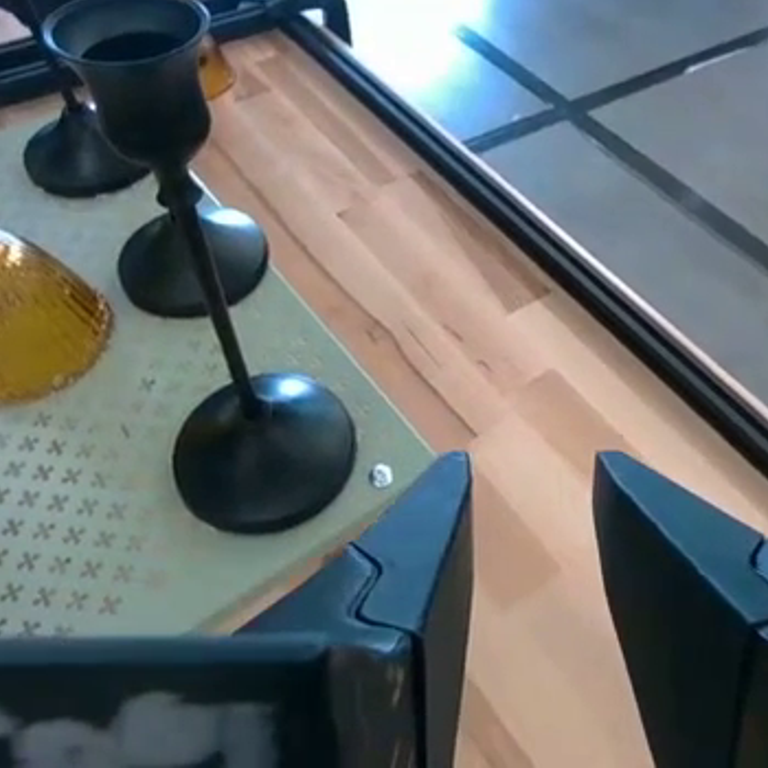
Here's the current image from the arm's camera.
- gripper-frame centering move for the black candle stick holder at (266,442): left: 87 mm / down: 57 mm
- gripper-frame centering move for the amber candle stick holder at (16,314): left: 193 mm / down: 21 mm
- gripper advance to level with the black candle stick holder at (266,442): 133 mm
